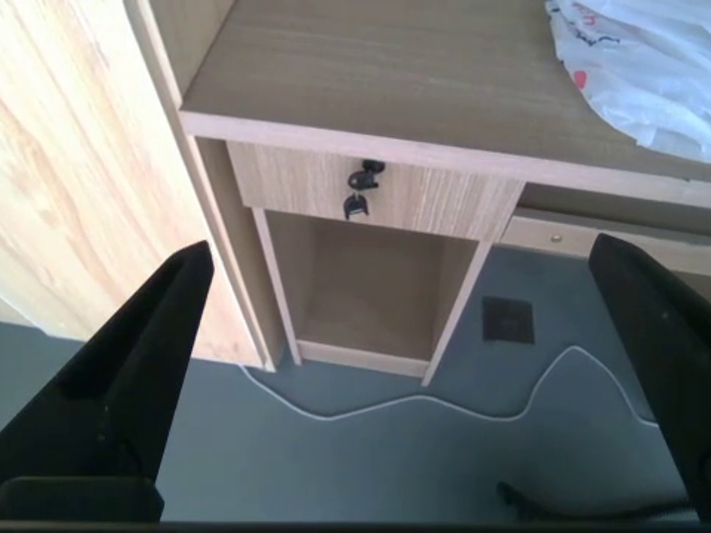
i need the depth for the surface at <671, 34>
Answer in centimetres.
About 39.8 centimetres
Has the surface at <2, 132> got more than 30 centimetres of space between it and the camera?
Yes
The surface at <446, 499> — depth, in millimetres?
About 924 millimetres
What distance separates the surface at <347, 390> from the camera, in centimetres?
About 103.0 centimetres
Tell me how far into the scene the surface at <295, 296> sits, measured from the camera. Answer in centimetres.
About 84.2 centimetres
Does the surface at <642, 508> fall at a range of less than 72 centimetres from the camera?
No
